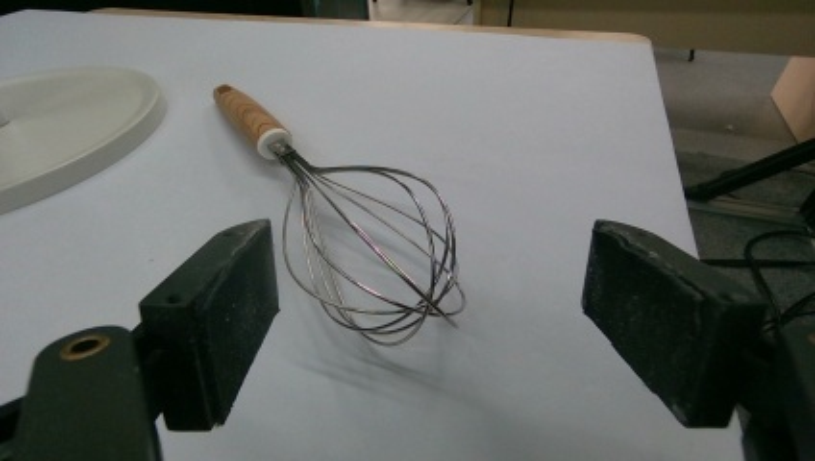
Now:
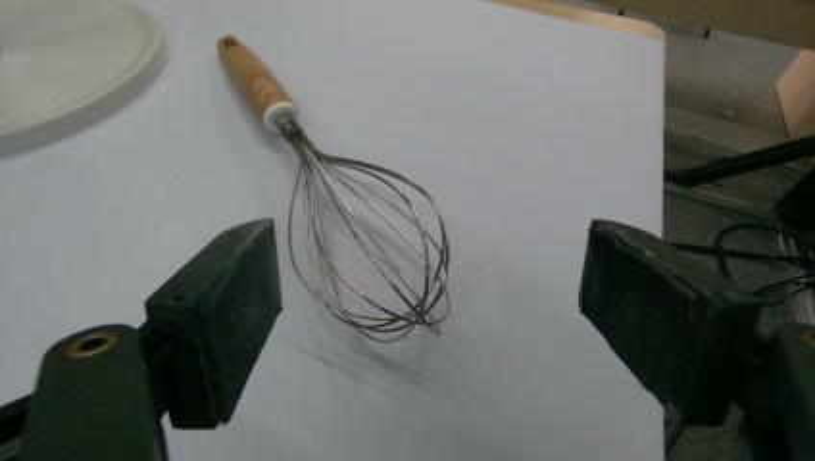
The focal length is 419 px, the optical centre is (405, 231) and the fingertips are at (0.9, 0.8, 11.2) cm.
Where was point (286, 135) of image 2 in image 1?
[280, 158]
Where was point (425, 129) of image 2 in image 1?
[422, 139]
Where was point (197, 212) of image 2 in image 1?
[192, 240]
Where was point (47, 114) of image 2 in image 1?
[46, 168]
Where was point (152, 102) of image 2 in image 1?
[150, 150]
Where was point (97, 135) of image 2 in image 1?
[95, 184]
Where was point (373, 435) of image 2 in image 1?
[391, 449]
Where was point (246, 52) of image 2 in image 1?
[239, 94]
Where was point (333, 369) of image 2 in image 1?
[342, 384]
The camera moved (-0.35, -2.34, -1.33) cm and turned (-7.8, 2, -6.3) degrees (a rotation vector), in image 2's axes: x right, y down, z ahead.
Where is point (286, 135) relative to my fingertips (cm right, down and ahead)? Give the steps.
Same point in image 1: (280, 158)
Lens distortion: small
Without the rotation = (280, 158) rotated by (7.8, -2, 6.3) degrees = (271, 81)
Parallax in y = 81 − 135 = -54 px
Pixels from centre = 81 − 231 = -150 px
Depth = (focal length × move down − pixels from centre × move ahead) ÷ parallax = (419 × (-2.34) − (-150) × (-1.33)) ÷ (-54) = (-980.46 − 199.5) ÷ (-54) = -1179.96 ÷ (-54) = 21.9 cm
Right of the camera = (x − centre x) × depth ÷ focal length = (286 − 405) × 21.9 ÷ 419 = -6.2 cm
Down from the camera = (y − centre y) × depth ÷ focal length = (135 − 231) × 21.9 ÷ 419 = -5.0 cm
From the fingertips = (right, down, depth) − fingertips = (-6.2, -5.0, 21.9) − (0.9, 0.8, 11.2) = (-7.1, -5.8, 10.7) cm
If I closed now, would that point be between the fingertips? no
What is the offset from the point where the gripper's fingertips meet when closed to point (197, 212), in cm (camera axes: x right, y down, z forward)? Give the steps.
Same point in image 1: (192, 240)
Lens distortion: small
Without the rotation = (192, 240) rotated by (7.8, -2, 6.3) degrees = (174, 157)
Parallax in y = 157 − 212 = -55 px
Pixels from centre = 157 − 231 = -74 px
Depth = (focal length × move down − pixels from centre × move ahead) ÷ parallax = (419 × (-2.34) − (-74) × (-1.33)) ÷ (-55) = (-980.46 − 98.42) ÷ (-55) = -1078.88 ÷ (-55) = 19.6 cm
Right of the camera = (x − centre x) × depth ÷ focal length = (197 − 405) × 19.6 ÷ 419 = -9.7 cm
Down from the camera = (y − centre y) × depth ÷ focal length = (212 − 231) × 19.6 ÷ 419 = -0.9 cm
From the fingertips = (right, down, depth) − fingertips = (-9.7, -0.9, 19.6) − (0.9, 0.8, 11.2) = (-10.6, -1.7, 8.4) cm
If I closed now, would that point be between the fingertips? no
